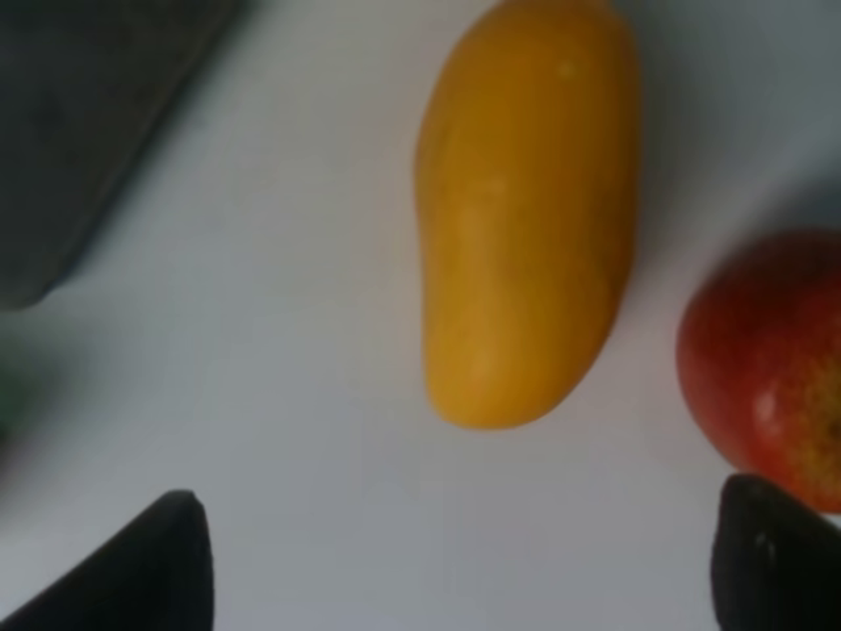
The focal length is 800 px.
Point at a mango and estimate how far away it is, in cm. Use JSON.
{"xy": [528, 210], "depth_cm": 21.2}
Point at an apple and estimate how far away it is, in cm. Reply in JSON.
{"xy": [770, 370], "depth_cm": 22.9}
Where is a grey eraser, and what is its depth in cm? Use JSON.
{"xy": [78, 117], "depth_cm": 22.2}
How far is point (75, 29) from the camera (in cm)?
21.8
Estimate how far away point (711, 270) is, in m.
0.276
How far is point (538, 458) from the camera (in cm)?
28.0
